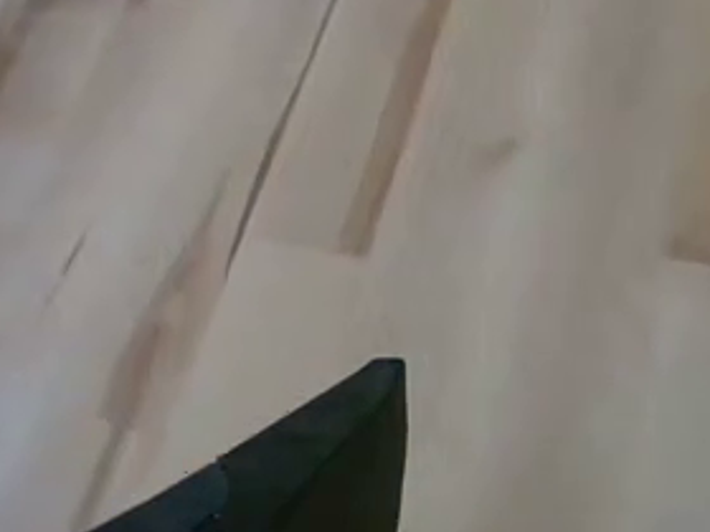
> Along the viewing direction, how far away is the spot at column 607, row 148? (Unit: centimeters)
24.9 cm.
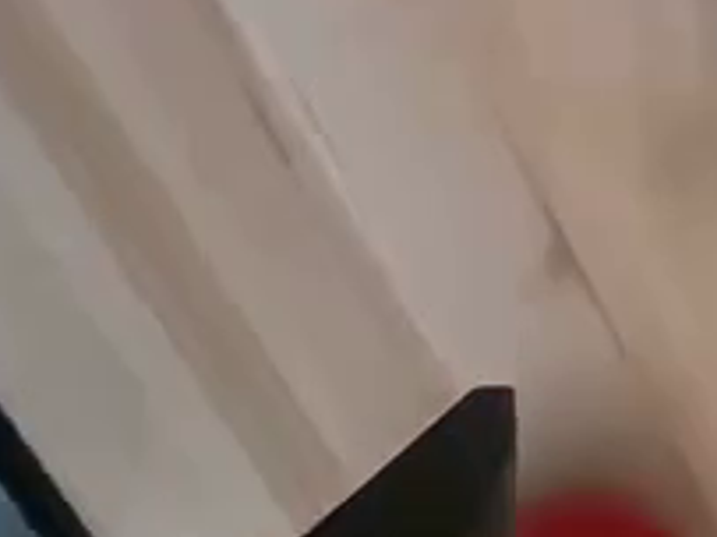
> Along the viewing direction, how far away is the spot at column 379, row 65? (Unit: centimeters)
25.3 cm.
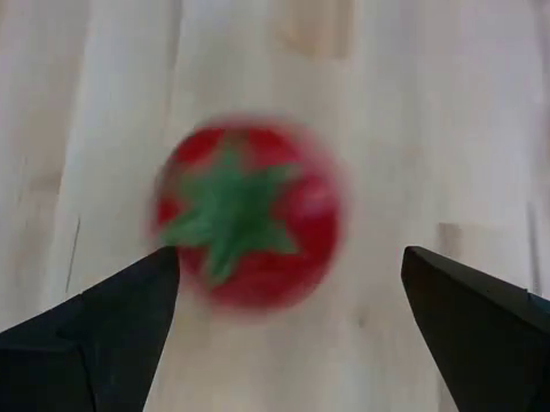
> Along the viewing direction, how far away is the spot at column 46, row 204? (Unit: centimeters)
17.0 cm.
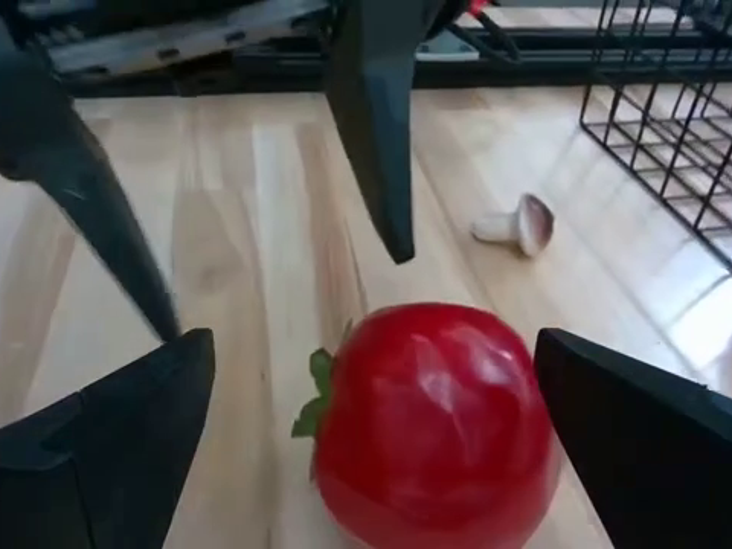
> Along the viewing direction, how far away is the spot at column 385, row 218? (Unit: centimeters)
14.4 cm.
